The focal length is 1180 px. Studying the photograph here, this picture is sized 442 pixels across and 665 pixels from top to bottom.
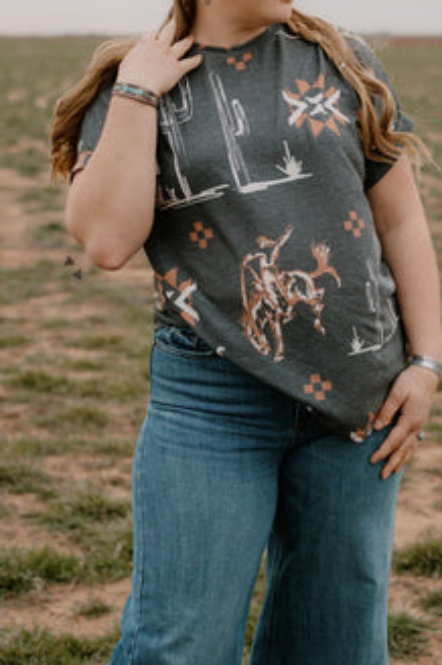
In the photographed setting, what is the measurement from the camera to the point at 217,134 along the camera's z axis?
2.22 metres

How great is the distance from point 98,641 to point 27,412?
295cm

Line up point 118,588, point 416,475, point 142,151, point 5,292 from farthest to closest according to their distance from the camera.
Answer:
point 5,292
point 416,475
point 118,588
point 142,151

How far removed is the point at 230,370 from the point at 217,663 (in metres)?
0.57

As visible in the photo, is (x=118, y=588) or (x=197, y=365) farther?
(x=118, y=588)

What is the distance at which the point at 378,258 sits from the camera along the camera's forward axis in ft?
7.68

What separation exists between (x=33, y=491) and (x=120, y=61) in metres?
3.61

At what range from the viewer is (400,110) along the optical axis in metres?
2.44

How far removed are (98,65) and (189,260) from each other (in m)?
0.42

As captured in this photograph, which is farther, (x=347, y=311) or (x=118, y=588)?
(x=118, y=588)

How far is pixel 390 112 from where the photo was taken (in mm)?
2372

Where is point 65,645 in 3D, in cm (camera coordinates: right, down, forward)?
(-54, 108, 406)

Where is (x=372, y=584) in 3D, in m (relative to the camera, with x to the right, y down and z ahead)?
(0.31, 0.52, 2.43)

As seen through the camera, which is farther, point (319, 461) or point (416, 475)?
point (416, 475)

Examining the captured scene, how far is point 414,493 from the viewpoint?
575 cm

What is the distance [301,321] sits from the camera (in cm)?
224

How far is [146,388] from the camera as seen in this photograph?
7.17m

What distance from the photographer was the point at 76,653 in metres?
4.07

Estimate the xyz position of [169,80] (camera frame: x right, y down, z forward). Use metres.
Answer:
(-0.10, -0.47, 2.19)

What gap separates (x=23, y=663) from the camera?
3957mm

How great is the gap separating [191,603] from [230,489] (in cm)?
23

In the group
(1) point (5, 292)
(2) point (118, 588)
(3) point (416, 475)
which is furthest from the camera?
(1) point (5, 292)

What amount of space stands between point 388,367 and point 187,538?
0.53m
